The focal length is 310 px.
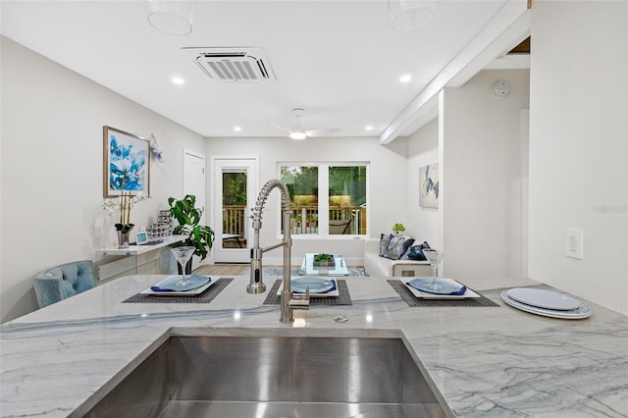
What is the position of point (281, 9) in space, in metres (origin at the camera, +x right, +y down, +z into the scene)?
(-0.20, -1.24, 1.94)

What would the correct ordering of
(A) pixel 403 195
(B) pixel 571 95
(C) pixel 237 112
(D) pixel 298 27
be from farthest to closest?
(A) pixel 403 195
(C) pixel 237 112
(D) pixel 298 27
(B) pixel 571 95

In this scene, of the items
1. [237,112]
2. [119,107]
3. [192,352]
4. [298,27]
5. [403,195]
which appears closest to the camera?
[192,352]

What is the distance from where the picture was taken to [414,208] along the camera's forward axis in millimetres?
5309

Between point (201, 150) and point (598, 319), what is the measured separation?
19.2ft

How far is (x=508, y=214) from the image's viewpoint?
288cm

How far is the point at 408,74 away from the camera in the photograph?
9.68 ft

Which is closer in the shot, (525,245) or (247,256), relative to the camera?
(525,245)

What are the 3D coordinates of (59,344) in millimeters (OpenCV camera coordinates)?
(-664, 354, 814)

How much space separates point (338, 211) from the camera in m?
6.11

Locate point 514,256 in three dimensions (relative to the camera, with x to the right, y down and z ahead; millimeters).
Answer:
(1854, 440, 2887)

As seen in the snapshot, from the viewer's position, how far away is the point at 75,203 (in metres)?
2.93

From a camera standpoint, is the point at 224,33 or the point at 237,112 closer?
the point at 224,33

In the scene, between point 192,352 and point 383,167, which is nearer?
point 192,352

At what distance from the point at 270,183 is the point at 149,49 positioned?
85.5 inches

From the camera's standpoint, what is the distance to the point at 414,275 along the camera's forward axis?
3553mm

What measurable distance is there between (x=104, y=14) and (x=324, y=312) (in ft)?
7.57

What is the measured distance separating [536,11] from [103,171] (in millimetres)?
3802

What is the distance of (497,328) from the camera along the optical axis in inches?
36.5

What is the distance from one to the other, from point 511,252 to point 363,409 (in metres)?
2.58

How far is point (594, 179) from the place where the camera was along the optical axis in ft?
3.84

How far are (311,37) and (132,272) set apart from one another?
9.17 feet

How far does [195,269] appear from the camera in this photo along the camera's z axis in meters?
5.51
